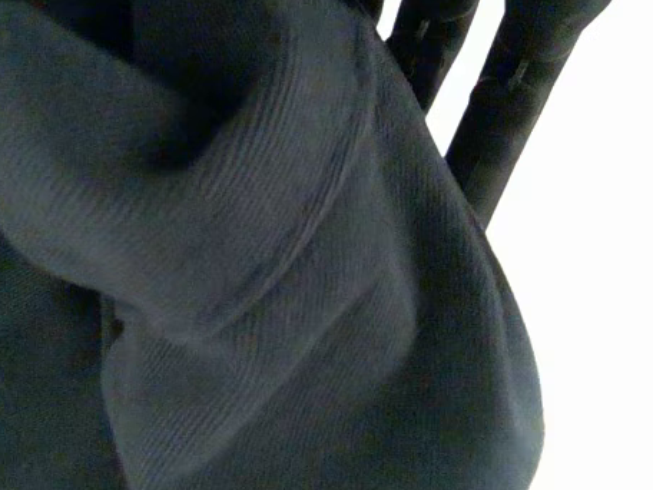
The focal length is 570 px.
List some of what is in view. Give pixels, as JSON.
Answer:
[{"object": "cloth", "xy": [179, 304]}]

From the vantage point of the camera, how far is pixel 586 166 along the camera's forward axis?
59.6cm

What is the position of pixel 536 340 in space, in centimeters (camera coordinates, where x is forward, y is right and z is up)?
(51.6, 18.4, -8.4)

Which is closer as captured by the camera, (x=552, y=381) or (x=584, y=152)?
(x=552, y=381)

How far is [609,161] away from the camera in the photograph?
60.3 centimetres

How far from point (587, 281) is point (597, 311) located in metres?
0.029

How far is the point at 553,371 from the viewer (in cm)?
50.8

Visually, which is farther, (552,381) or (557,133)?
(557,133)

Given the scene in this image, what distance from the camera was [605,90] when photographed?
631mm

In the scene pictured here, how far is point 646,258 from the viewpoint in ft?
1.856

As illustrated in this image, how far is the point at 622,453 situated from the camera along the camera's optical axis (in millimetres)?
491

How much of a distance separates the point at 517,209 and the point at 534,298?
0.294ft

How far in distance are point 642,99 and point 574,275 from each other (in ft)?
0.753

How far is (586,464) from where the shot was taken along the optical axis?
48.3cm

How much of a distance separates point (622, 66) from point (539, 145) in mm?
145

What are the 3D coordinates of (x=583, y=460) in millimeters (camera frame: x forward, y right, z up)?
(484, 211, -178)

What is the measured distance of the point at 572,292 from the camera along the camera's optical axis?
21.26 inches
